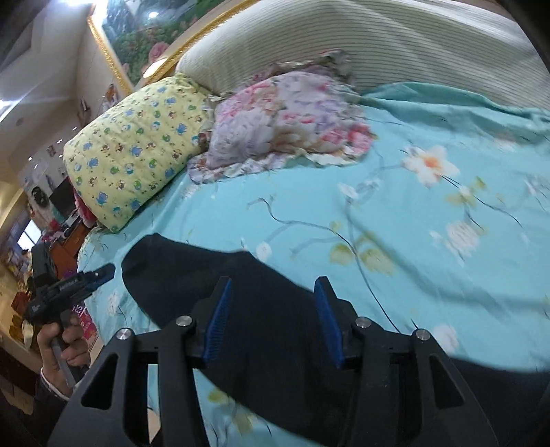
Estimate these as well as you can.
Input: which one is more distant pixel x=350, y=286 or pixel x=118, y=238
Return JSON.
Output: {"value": "pixel x=118, y=238"}
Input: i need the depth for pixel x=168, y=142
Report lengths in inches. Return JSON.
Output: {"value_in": 20.6}
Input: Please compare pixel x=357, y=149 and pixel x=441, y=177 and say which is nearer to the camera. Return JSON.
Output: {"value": "pixel x=441, y=177"}
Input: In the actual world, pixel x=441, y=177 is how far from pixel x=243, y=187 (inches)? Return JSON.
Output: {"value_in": 14.8}
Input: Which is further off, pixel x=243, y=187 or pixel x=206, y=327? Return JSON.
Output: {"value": "pixel x=243, y=187"}
